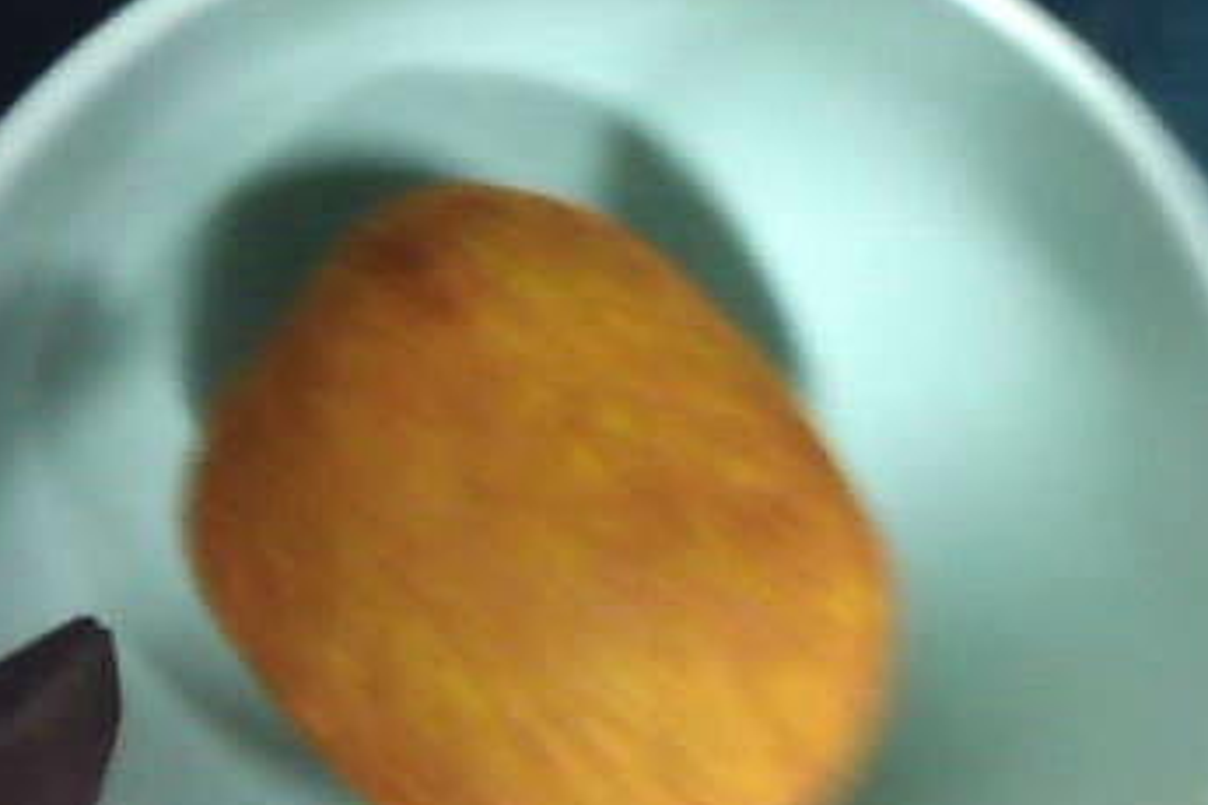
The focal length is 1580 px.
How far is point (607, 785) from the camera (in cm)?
14.2
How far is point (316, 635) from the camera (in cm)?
14.4
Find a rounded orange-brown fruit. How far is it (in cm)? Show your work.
Position in the image: (537, 551)
Edge pixels: (334, 775), (757, 352)
Span in pixels = √((757 − 334)² + (775 − 352)²) = 598 px
Physical span ≈ 5.6 cm
Depth = focal length × physical span ÷ span in pixels = 1580 × 5.6 ÷ 598 = 14.8 cm
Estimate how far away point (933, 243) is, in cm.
17.3
